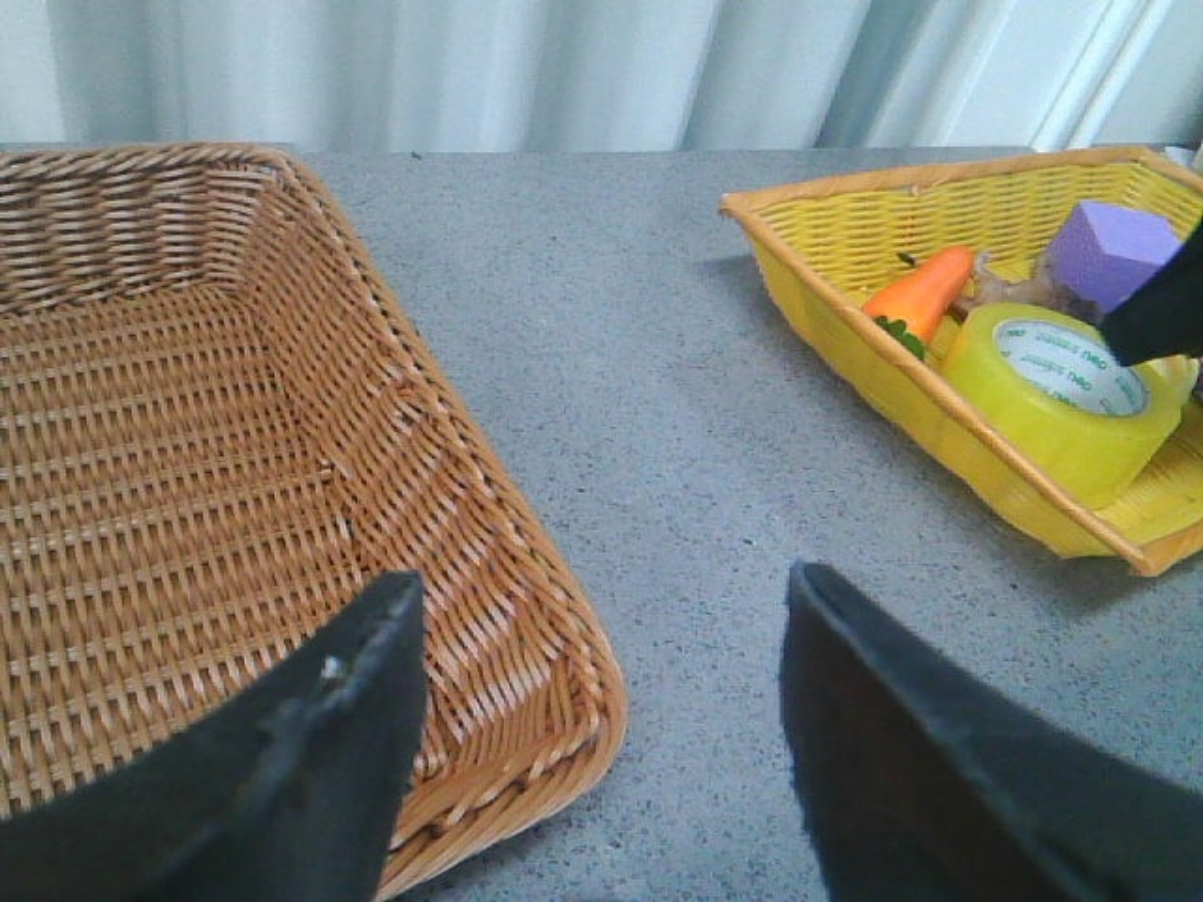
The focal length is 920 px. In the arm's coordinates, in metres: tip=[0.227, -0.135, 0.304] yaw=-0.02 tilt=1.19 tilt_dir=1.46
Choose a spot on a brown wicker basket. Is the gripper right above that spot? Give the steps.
Brown wicker basket: at (235, 440)
Where the gripper would land: below the picture
Gap right in the picture ≈ -0.100 m
Gap up in the picture ≈ 0.195 m
Picture right, in the arm's axes = (cos(yaw), sin(yaw)) = (cos(-0.02), sin(-0.02)) = (1.000, -0.020)
Picture up, in the arm's axes = (-sin(yaw), cos(yaw)) = (0.020, 1.000)
Move = gap right × picture right + gap up × picture up = -0.100 × (1.000, -0.020) + 0.195 × (0.020, 1.000) = (-0.096, 0.197) m
New position = tip + move = (0.227, -0.135) + (-0.096, 0.197) = (0.131, 0.062) m
Length of the move = √((-0.096)² + 0.197²) = 0.219 m
Lined up (within 0.02 m)? 0.219 ≥ 0.02, so no
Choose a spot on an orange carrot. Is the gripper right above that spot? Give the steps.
Orange carrot: at (908, 309)
Where the gripper would land: below the picture
Gap right in the picture ≈ 0.206 m
Gap up in the picture ≈ 0.340 m
Picture right, in the arm's axes = (cos(yaw), sin(yaw)) = (cos(-0.02), sin(-0.02)) = (1.000, -0.020)
Picture up, in the arm's axes = (-sin(yaw), cos(yaw)) = (0.020, 1.000)
Move = gap right × picture right + gap up × picture up = 0.206 × (1.000, -0.020) + 0.340 × (0.020, 1.000) = (0.213, 0.336) m
New position = tip + move = (0.227, -0.135) + (0.213, 0.336) = (0.440, 0.201) m
Length of the move = √(0.213² + 0.336²) = 0.398 m
Lined up (within 0.02 m)? 0.398 ≥ 0.02, so no
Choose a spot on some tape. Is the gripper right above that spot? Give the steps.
Tape: at (1087, 418)
Where the gripper would land: below the picture
Gap right in the picture ≈ 0.263 m
Gap up in the picture ≈ 0.251 m
Picture right, in the arm's axes = (cos(yaw), sin(yaw)) = (cos(-0.02), sin(-0.02)) = (1.000, -0.020)
Picture up, in the arm's axes = (-sin(yaw), cos(yaw)) = (0.020, 1.000)
Move = gap right × picture right + gap up × picture up = 0.263 × (1.000, -0.020) + 0.251 × (0.020, 1.000) = (0.268, 0.246) m
New position = tip + move = (0.227, -0.135) + (0.268, 0.246) = (0.495, 0.111) m
Length of the move = √(0.268² + 0.246²) = 0.364 m
Lined up (within 0.02 m)? 0.364 ≥ 0.02, so no
